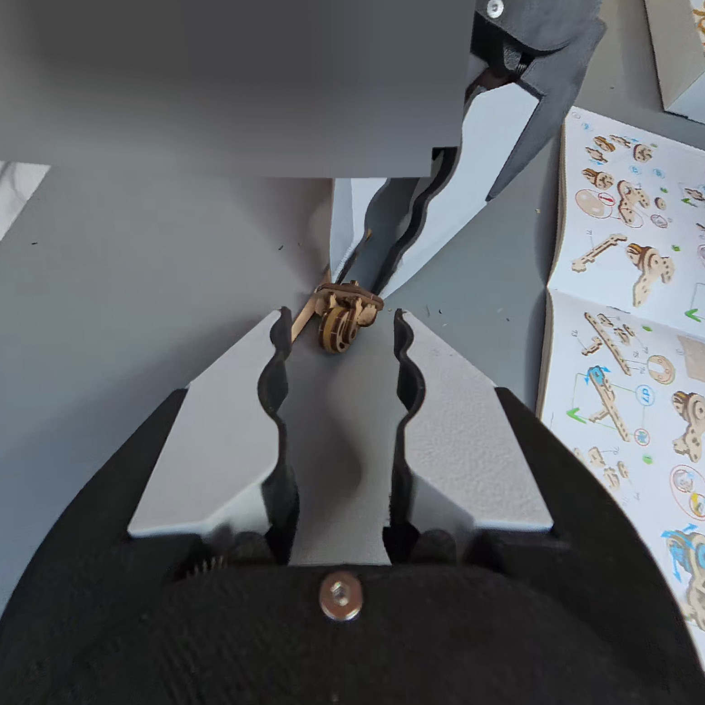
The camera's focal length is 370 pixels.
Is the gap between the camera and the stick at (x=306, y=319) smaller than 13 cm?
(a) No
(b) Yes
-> (a) No
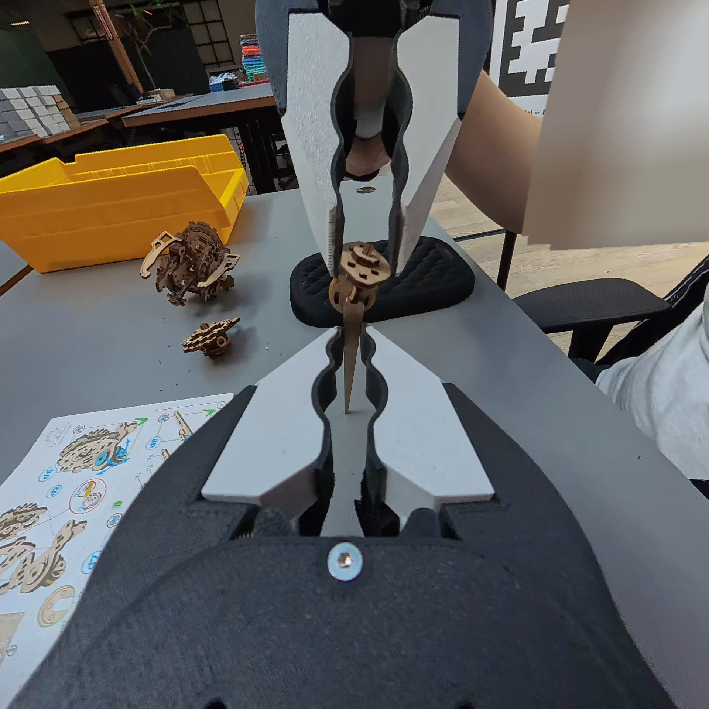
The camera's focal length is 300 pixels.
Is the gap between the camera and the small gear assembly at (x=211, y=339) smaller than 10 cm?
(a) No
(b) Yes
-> (a) No
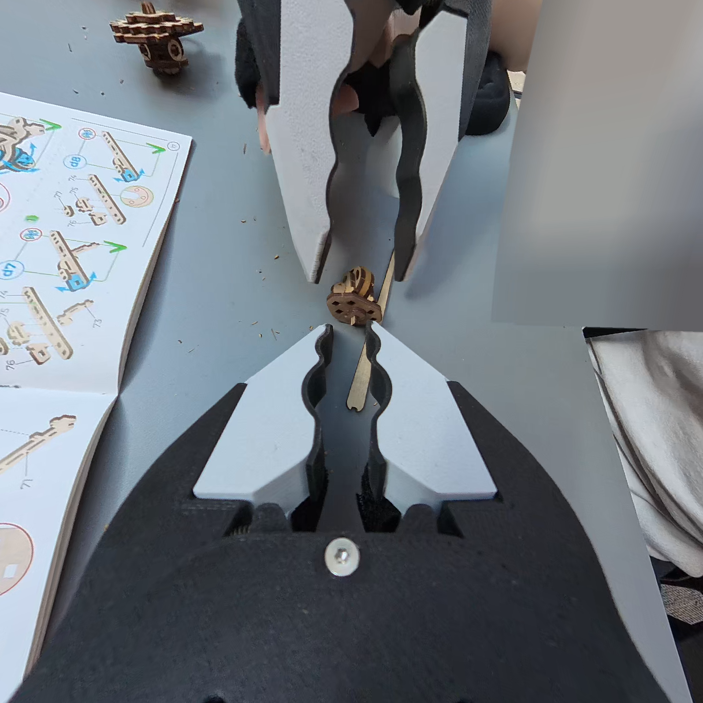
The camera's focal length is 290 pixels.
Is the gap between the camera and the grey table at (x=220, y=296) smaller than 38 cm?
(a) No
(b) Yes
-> (b) Yes
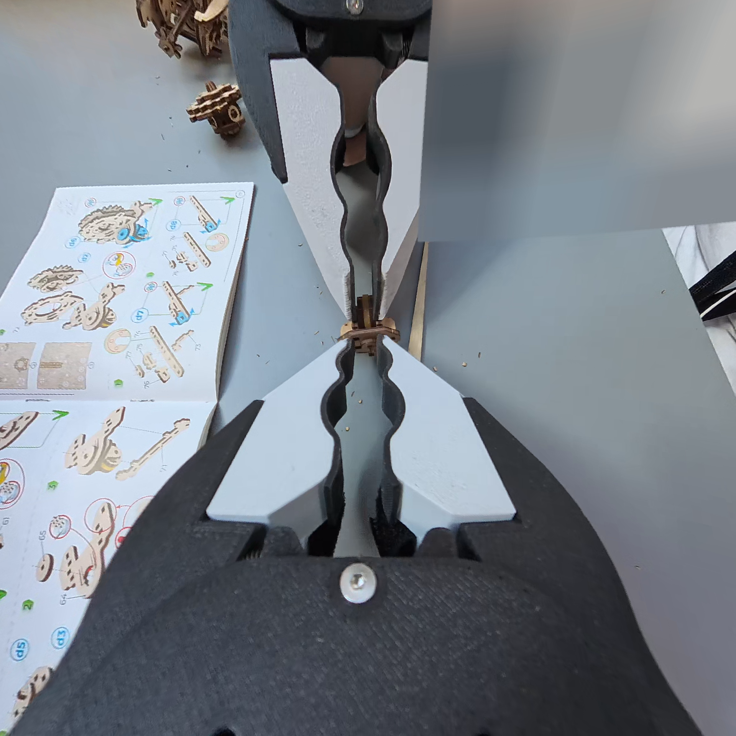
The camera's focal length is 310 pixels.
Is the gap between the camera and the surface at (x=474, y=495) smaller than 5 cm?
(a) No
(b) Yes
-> (a) No
